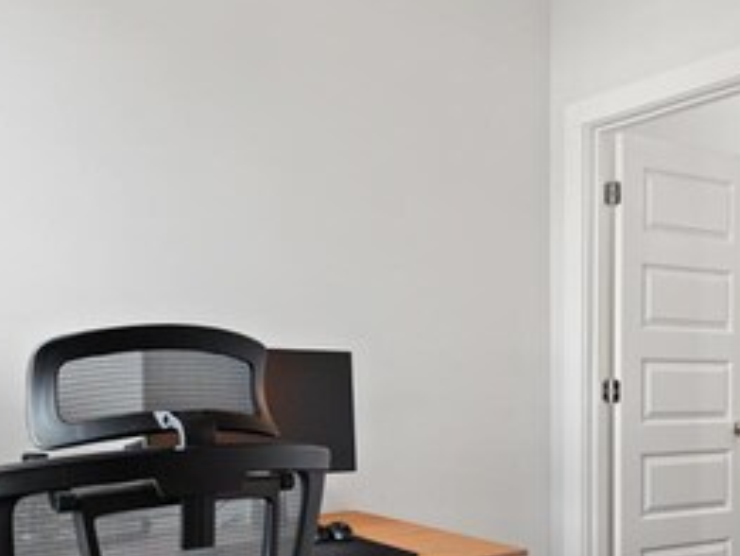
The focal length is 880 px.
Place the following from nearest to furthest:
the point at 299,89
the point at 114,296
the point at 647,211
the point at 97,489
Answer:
the point at 97,489 → the point at 114,296 → the point at 299,89 → the point at 647,211

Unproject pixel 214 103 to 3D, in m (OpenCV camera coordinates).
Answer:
(-0.46, -0.49, 2.70)

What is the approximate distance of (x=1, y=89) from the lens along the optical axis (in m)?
2.33

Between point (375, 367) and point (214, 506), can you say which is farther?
point (375, 367)

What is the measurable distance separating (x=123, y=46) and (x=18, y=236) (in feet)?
2.03

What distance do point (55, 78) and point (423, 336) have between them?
1400 millimetres

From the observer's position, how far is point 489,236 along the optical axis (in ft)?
10.8

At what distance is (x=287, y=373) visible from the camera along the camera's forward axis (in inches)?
97.2

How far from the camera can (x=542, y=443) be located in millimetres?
3321

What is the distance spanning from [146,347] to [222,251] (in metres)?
1.35

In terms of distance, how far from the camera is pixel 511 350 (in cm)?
329

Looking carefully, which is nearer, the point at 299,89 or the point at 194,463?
the point at 194,463

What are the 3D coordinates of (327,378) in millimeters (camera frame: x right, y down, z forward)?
(-123, 299, 2542)

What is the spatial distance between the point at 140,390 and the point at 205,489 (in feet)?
0.86

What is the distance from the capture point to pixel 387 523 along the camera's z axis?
2.58 m

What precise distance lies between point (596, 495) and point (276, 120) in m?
1.75

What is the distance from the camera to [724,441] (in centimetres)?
359

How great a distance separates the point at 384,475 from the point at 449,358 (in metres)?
0.49

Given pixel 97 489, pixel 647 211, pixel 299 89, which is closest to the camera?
pixel 97 489

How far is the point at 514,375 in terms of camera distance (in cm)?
328

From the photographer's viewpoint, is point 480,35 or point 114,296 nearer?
point 114,296

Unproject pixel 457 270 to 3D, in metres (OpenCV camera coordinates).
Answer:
(0.31, -0.01, 3.18)

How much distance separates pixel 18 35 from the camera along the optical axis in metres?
2.37
